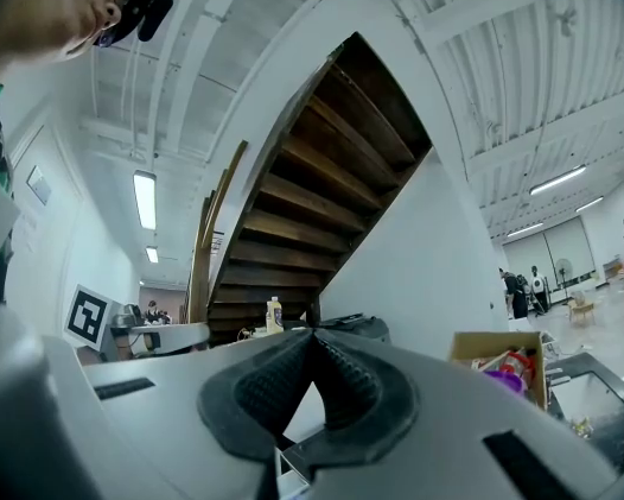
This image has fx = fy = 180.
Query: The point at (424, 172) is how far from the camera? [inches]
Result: 58.4 inches
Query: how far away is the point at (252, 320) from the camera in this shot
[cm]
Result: 197.8 centimeters
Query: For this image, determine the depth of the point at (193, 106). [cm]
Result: 99.9 centimeters
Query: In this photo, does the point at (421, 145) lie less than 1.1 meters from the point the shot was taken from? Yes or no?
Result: no
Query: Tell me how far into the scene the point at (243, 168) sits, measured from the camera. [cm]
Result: 139.4 centimeters
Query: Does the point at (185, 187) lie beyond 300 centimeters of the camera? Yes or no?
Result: no
